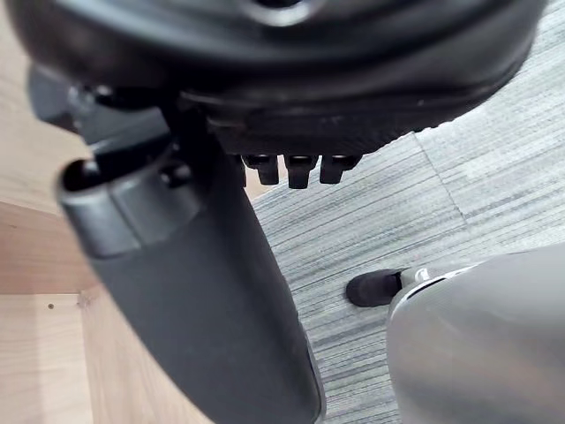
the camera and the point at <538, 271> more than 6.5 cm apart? yes
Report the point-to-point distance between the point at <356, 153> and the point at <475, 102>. around 3.3 cm
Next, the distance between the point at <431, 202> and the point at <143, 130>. around 63.8 cm
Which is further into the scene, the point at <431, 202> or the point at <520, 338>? the point at <431, 202>
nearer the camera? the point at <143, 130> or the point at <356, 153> the point at <143, 130>
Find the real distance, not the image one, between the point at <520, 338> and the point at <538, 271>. around 4.1 cm
